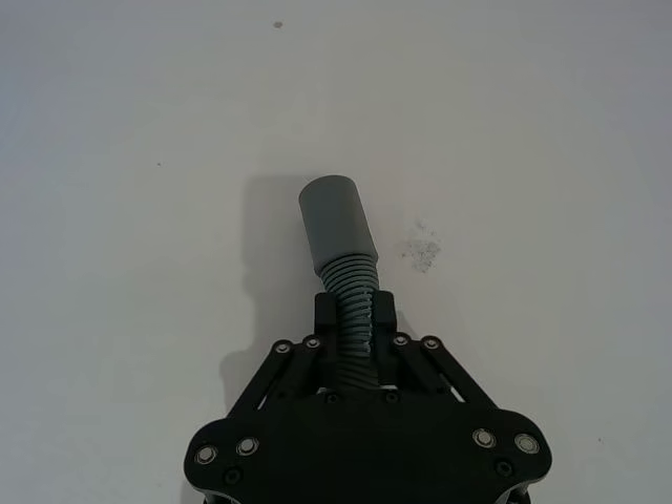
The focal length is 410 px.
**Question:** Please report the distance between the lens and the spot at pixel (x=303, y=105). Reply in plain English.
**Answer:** Roughly 24.8cm from the viewpoint.

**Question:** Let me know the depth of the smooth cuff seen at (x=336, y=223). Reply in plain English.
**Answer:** It's roughly 18.2cm from the lens.

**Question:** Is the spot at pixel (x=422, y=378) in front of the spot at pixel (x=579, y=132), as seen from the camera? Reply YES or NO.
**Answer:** YES

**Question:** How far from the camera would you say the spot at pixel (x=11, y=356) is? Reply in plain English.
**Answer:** Depth: 19.6cm.

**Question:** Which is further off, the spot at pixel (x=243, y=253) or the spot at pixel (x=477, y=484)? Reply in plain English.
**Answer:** That's the spot at pixel (x=243, y=253).

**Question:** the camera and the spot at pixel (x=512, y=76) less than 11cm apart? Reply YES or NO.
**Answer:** NO

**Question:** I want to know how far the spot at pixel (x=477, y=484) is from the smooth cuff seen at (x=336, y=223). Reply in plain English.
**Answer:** About 11.5cm.

